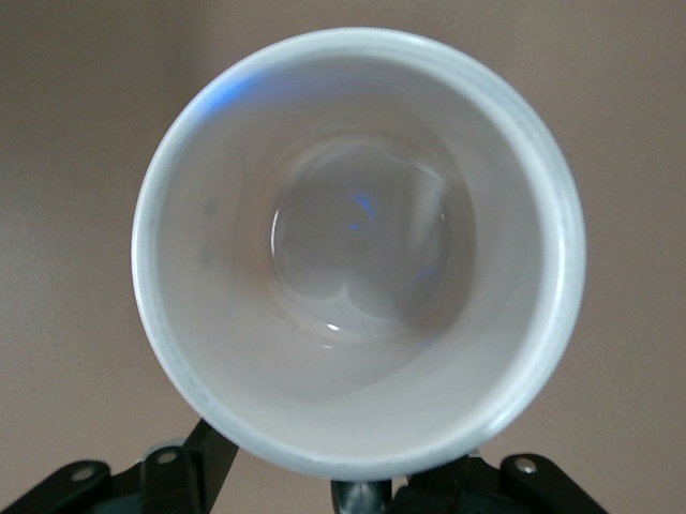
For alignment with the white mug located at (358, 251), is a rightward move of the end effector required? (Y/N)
Y
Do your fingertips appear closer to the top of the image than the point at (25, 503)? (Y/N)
Y
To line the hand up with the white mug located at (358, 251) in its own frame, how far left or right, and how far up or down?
0.6 inches to the right and 2.4 inches up
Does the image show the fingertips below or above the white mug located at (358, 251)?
below
